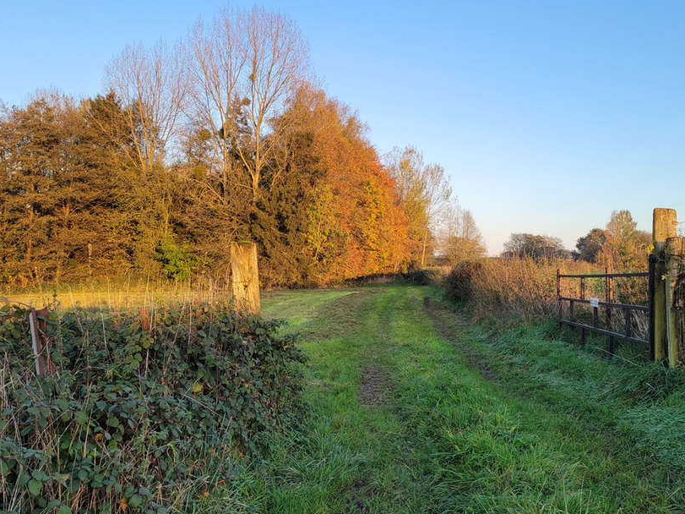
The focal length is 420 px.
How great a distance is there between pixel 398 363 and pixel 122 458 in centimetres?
618

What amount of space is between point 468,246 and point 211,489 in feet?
139

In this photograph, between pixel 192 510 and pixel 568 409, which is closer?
pixel 192 510

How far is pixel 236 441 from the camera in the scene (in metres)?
3.69

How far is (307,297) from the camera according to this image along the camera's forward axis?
2316 centimetres

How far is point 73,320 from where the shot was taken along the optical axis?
3.81m

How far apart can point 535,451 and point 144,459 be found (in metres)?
3.29

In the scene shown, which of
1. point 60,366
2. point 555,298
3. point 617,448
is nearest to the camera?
point 60,366

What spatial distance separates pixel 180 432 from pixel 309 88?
28.8m

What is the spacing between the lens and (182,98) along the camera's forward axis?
90.9 ft

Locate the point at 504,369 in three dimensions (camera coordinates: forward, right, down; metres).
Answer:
(7.66, 3.11, 2.16)

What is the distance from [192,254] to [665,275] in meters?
25.3

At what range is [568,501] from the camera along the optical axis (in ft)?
9.47

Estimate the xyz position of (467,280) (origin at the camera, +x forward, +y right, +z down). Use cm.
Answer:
(1819, 558, 105)

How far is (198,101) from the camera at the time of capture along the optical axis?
88.2 feet

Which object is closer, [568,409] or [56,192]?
[568,409]

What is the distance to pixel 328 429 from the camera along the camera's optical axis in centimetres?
475

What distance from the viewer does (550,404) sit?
5585 millimetres

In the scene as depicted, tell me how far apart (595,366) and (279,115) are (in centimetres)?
2538

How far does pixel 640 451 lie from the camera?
12.9 feet

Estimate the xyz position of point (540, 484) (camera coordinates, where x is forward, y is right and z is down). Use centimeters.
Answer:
(315, 160, 183)

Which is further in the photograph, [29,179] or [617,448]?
[29,179]

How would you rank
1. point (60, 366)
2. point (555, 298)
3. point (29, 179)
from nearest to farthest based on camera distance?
point (60, 366), point (555, 298), point (29, 179)
